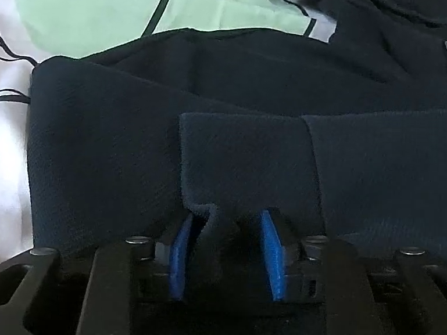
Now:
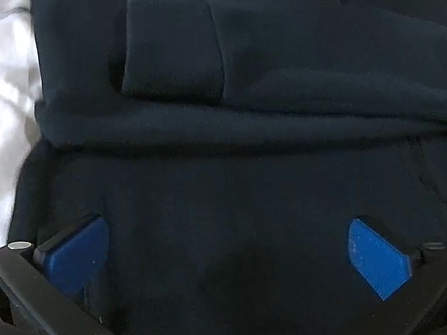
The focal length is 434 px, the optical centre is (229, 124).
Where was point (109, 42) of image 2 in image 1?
[156, 179]
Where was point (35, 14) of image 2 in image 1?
[35, 111]
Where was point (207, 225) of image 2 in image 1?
out of view
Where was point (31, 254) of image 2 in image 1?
on the gripper
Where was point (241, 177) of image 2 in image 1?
out of view
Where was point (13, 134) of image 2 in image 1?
out of view
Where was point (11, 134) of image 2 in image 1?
out of view
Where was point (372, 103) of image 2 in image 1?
out of view
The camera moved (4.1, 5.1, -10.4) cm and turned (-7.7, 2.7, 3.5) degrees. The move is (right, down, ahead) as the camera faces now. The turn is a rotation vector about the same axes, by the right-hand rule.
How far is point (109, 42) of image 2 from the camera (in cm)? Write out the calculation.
Same point in image 1: (156, 179)
Lens distortion: too large to triangulate
Depth ~ 25.5 cm
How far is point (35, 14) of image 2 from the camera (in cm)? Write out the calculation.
Same point in image 1: (35, 111)
Lens distortion: too large to triangulate
Depth ~ 26.1 cm
